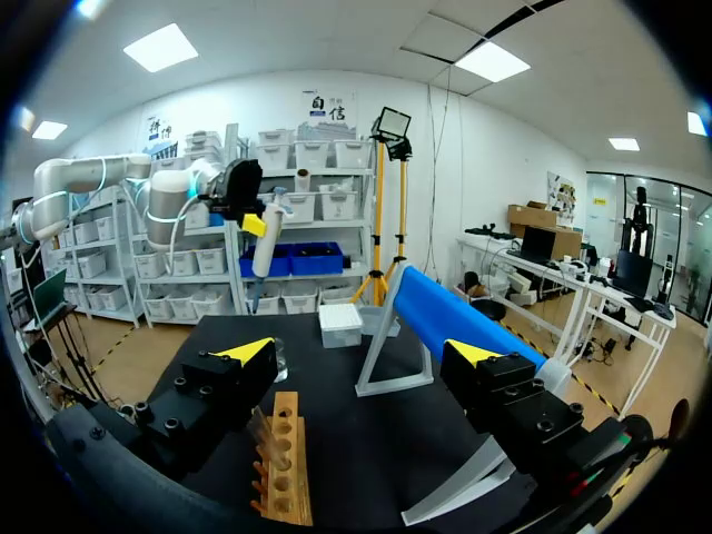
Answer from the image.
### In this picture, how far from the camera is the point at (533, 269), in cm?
Approximately 142.6cm.

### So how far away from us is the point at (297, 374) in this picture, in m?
Around 0.469m.

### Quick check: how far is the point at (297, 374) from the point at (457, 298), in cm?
About 40.1cm.

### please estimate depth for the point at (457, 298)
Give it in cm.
The camera is 23.6cm from the point at (457, 298).

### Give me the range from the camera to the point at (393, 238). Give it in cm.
Roughly 249.9cm from the viewpoint.

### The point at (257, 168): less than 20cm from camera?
No

